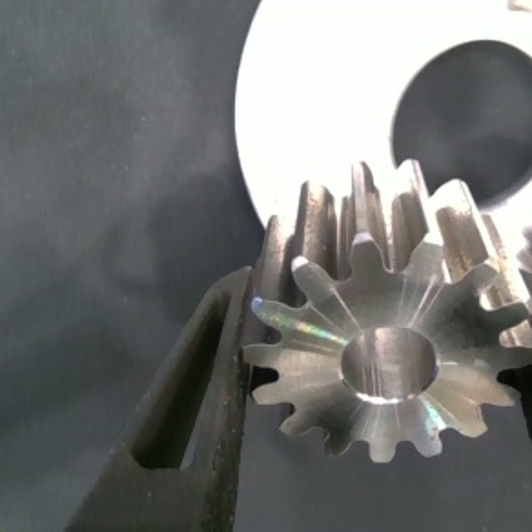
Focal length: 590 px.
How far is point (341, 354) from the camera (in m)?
0.099
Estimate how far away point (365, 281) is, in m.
0.090
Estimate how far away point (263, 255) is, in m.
0.101
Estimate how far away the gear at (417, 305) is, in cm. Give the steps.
Physical span ~ 4.6 cm
Edges: (323, 429), (483, 221)
Span in the image = sqrt((483 - 323)**2 + (429 - 221)**2) = 262 px
Depth = focal length * physical span / span in the image = 590 * 4.6 / 262 = 10.4 cm
